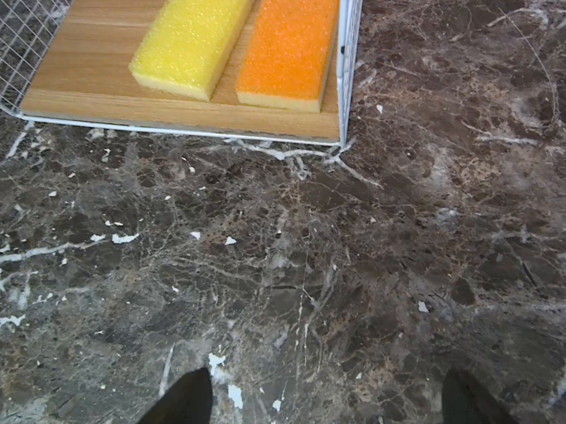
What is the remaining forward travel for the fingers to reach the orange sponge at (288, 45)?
about 236 mm

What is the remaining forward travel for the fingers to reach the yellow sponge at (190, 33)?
about 253 mm

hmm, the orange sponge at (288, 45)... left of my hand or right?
left

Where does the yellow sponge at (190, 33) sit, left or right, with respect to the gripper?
left

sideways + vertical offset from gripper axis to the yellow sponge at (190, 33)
left: 112 mm; up: 85 mm

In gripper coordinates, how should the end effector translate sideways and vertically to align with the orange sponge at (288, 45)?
left: 26 mm; up: 76 mm

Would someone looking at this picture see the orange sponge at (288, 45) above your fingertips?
yes

